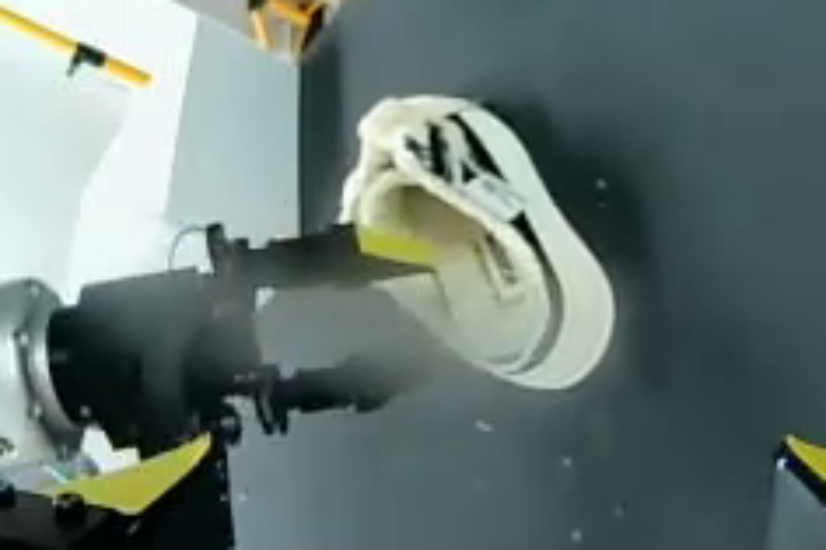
**Estimate the distance from the camera to the shoe @ (x=512, y=292).
1) 23.0 cm
2) 39.1 cm
3) 13.5 cm
4) 8.0 cm**
2) 39.1 cm

**how wide the shoe @ (x=512, y=292) is?
1) 6.3 cm
2) 10.1 cm
3) 2.5 cm
4) 4.0 cm**
2) 10.1 cm

